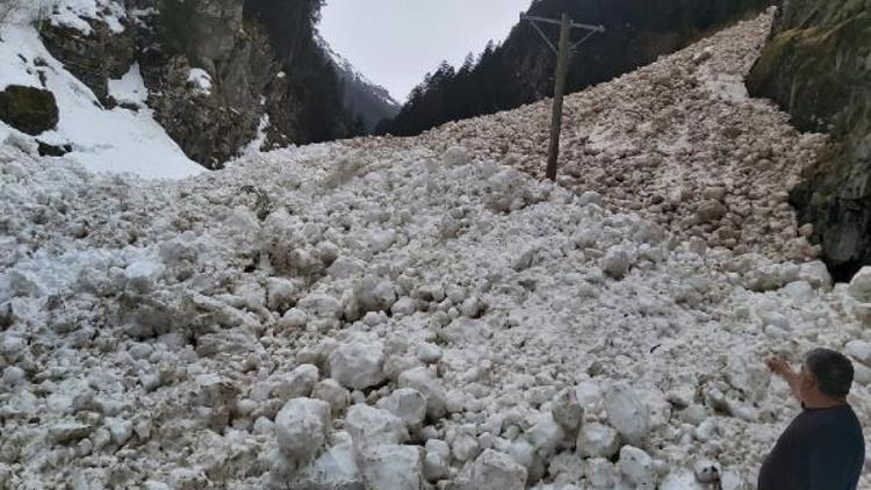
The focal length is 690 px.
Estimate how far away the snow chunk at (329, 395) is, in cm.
521.1
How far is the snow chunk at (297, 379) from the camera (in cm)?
540.2
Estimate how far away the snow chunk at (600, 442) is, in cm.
459.4
